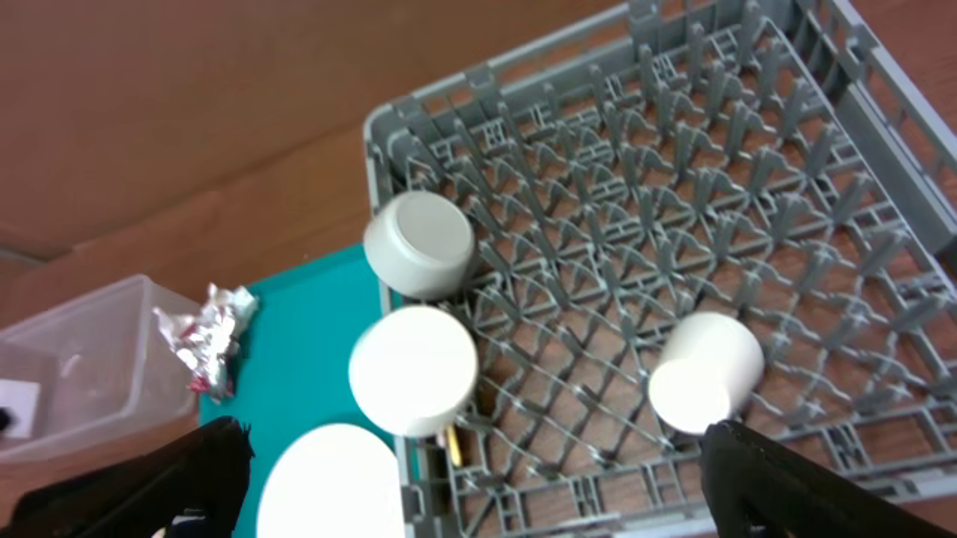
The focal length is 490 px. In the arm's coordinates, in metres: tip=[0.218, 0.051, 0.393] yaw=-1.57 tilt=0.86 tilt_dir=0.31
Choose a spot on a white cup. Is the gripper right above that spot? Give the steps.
White cup: pixel (706, 375)
Where the gripper would land: (619, 456)
Error right in the picture ~ 0.072 m
Error up in the picture ~ 0.052 m
Picture right, in the arm's axes = (cos(yaw), sin(yaw)) = (cos(-1.57), sin(-1.57)) = (0.001, -1.000)
Picture up, in the arm's axes = (-sin(yaw), cos(yaw)) = (1.000, 0.001)
Move = error right * picture right + error up * picture up = 0.072 * (0.001, -1.000) + 0.052 * (1.000, 0.001) = (0.052, -0.072) m
Target = tip + move = (0.218, 0.051) + (0.052, -0.072) = (0.270, -0.021) m
Length of the move = sqrt(0.052**2 + (-0.072)**2) = 0.089 m
Lined up (within 0.02 m)? 0.089 >= 0.02, so no
